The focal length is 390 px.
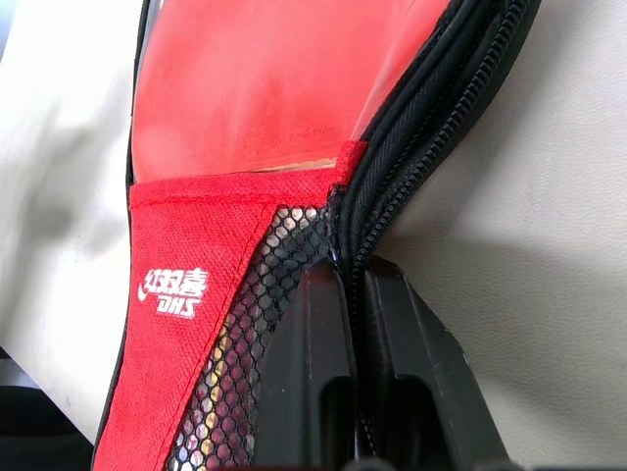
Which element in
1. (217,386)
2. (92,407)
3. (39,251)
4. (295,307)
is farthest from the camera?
(39,251)

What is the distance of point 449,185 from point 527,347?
0.143 feet

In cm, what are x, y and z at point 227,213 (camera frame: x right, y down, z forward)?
(-2.5, -0.7, 11.8)

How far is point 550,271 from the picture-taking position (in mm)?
87

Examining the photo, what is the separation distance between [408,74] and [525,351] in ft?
0.22

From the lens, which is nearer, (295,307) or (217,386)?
(295,307)

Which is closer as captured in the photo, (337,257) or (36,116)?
(337,257)

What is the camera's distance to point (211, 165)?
0.476ft

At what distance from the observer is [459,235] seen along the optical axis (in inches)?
3.90

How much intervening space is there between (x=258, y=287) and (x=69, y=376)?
0.593 feet

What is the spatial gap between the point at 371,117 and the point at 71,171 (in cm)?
27.3

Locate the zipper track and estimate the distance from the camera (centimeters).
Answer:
(432, 109), 8.1 centimeters

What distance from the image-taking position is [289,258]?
0.10 m

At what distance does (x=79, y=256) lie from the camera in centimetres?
24.8

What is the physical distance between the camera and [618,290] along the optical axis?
79 millimetres

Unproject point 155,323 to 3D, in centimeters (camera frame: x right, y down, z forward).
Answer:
(-4.9, 2.8, 12.4)

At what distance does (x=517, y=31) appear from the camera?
0.261 feet

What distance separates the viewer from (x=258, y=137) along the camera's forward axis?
13.0 cm
